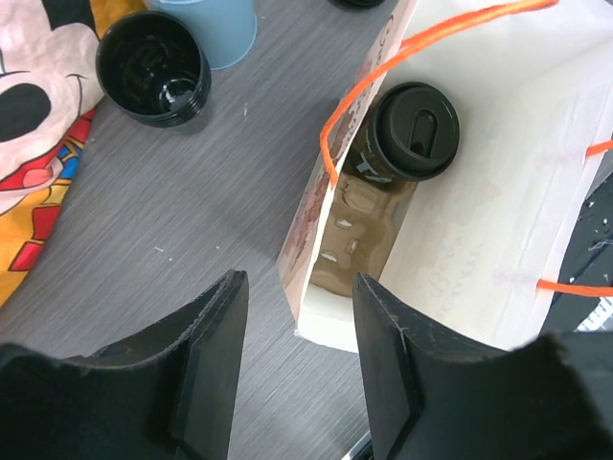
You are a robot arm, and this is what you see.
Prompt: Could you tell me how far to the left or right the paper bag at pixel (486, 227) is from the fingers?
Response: Right: 13.0 cm

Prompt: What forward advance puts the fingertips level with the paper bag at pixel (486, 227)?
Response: Roughly 8.8 cm

